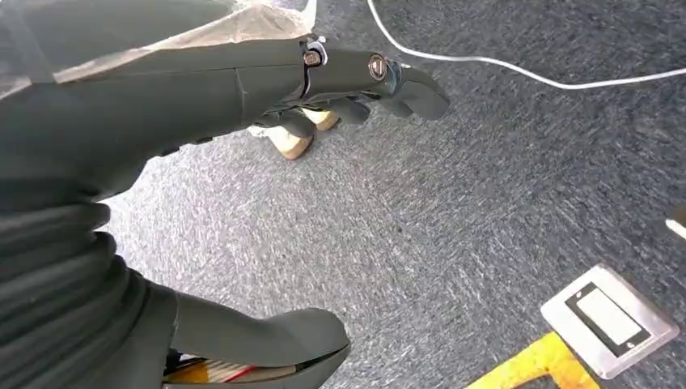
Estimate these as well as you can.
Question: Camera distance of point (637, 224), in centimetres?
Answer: 50.5

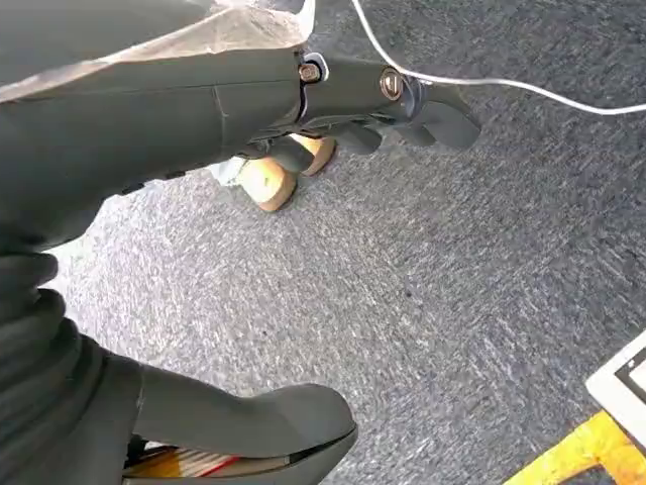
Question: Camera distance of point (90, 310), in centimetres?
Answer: 125.5

